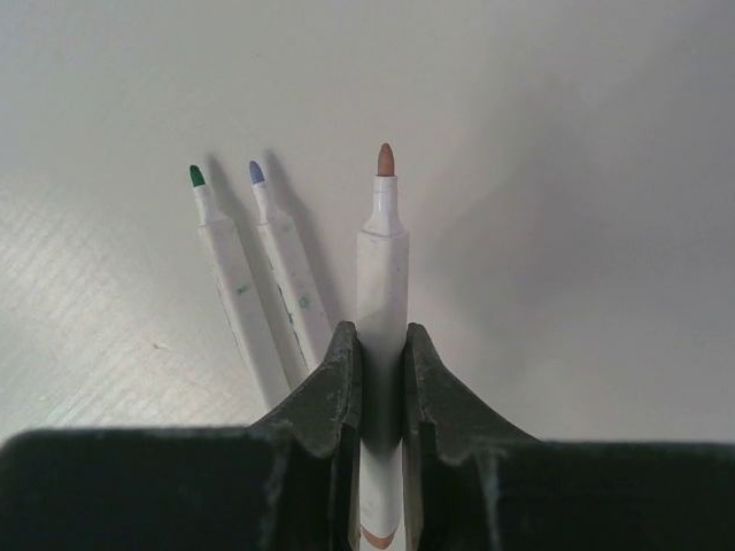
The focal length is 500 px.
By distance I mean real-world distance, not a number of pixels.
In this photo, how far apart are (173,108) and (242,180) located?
0.108ft

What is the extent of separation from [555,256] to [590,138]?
0.130ft

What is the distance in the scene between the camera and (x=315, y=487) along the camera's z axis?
0.152 ft

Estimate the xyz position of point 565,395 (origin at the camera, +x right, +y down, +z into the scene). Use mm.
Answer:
(72, 43, 175)

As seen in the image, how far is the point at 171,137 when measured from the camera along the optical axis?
172mm

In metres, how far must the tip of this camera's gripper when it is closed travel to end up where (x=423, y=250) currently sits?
0.035

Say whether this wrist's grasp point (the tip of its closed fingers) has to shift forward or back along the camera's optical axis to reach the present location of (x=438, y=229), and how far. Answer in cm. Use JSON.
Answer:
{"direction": "forward", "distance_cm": 1.8}

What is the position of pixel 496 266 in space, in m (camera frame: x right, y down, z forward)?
(0.044, -0.003, 0.168)

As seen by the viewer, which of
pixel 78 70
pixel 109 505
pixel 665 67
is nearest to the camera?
pixel 109 505

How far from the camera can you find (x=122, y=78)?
0.557ft

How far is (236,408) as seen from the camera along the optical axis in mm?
193

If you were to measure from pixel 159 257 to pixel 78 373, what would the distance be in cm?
6.0

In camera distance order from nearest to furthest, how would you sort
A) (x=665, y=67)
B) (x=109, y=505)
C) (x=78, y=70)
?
1. (x=109, y=505)
2. (x=665, y=67)
3. (x=78, y=70)

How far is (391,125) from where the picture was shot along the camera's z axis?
0.162 meters

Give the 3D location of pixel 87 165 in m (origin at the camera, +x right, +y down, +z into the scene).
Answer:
(-0.098, -0.039, 0.178)

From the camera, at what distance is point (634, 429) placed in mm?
175

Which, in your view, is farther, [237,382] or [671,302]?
[237,382]

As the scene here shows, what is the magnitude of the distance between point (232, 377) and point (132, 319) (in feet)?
0.141

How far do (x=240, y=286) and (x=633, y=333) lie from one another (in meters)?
0.138

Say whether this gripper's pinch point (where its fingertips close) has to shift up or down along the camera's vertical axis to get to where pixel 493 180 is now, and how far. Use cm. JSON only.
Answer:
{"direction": "up", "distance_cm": 4.8}

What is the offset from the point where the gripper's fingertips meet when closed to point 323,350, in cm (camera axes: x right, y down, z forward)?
(-2.2, 1.0, 3.0)

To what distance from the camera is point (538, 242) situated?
0.165 m

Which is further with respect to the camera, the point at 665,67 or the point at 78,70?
the point at 78,70

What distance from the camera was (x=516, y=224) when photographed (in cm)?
16.4

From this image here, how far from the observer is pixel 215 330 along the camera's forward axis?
18.7cm

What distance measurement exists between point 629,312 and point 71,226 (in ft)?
0.660

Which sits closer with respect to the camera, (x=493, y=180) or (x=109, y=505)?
(x=109, y=505)
